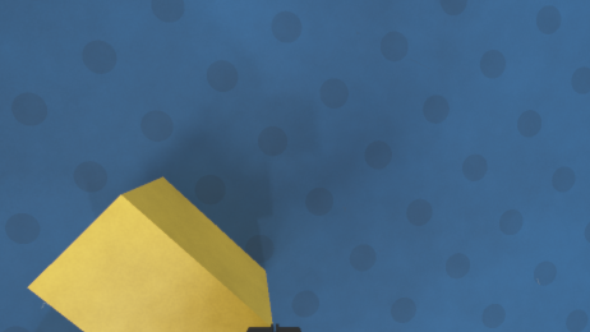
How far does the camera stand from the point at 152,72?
16.0 cm

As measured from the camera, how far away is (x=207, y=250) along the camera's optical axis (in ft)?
0.426

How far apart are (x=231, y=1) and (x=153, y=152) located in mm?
72

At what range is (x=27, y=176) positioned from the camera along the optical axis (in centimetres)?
15.7

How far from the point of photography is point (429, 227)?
180 millimetres

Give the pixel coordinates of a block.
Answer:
(160, 291)

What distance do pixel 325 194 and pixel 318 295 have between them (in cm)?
4.9

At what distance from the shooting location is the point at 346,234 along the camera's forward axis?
0.576 ft

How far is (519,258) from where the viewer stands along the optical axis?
18.8 cm

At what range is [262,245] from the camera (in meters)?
0.171

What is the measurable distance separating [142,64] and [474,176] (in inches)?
6.32

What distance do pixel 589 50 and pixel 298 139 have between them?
0.151 meters

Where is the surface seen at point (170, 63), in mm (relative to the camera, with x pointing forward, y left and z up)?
(161, 53, 43)

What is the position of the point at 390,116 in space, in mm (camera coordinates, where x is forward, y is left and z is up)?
(174, -44, 23)

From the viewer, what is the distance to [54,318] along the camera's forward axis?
16.2 cm
